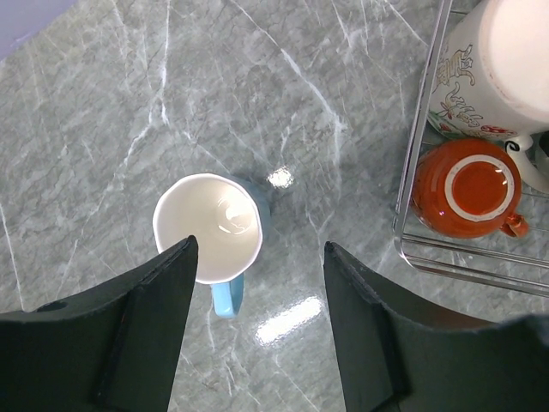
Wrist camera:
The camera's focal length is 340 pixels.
Q: For alignment with the cream mug @ x=506, y=60, what lateral step should the arm take?
A: left 14.2 centimetres
B: right 14.2 centimetres
A: B
Q: What's the forward offset of the cream mug @ x=506, y=60 from the fingertips along the tool axis?
A: 11.2 centimetres
B: 24.6 centimetres
A: A
Q: The orange-red mug @ x=467, y=190: how far in front of the fingers, along the direction the hand points?
A: 9.2 centimetres
B: 68.9 centimetres
C: 35.2 centimetres
D: 18.0 centimetres
A: A
Q: sideways move needed to align with the orange-red mug @ x=467, y=190?
A: right 15.2 centimetres
B: left 15.2 centimetres
A: A
